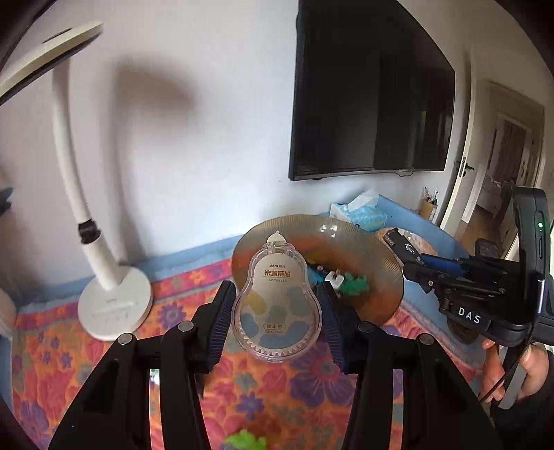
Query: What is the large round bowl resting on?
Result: A table with a floral cloth
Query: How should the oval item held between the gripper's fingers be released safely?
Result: Lower it until it is supported by a surface, then open the fingers slowly.
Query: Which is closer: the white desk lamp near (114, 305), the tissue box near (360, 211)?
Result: The white desk lamp.
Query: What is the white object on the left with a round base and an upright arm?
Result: A desk lamp
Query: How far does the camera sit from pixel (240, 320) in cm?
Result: 10.7 centimeters.
